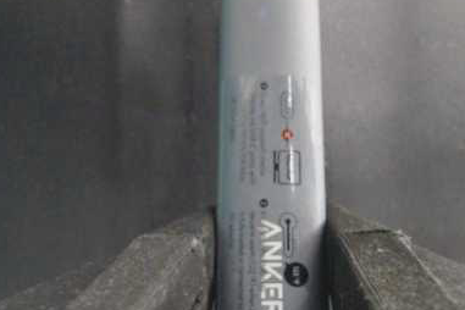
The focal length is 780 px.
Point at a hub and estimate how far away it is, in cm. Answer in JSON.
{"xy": [271, 123], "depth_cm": 15.5}
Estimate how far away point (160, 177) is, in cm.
23.6
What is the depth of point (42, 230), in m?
0.23
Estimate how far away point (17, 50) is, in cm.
24.6
